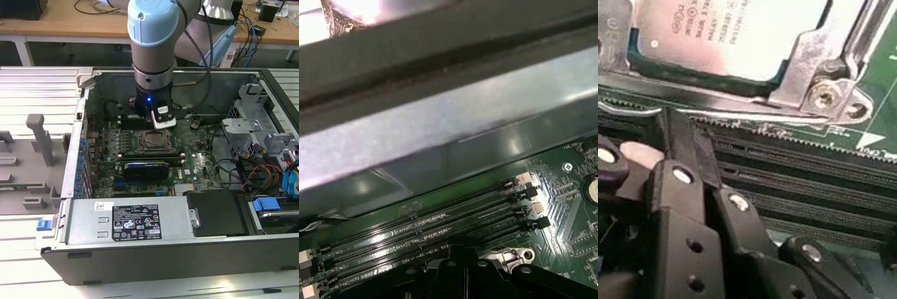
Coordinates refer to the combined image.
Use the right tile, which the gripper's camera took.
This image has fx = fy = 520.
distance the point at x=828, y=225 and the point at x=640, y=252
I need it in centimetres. Around 10.9 centimetres
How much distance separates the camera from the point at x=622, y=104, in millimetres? Around 157 millimetres
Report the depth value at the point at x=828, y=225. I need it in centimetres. Around 19.2 centimetres
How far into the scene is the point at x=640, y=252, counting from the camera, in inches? Around 3.7 inches
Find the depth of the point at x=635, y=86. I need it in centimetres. Around 15.2 centimetres
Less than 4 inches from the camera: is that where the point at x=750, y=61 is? No
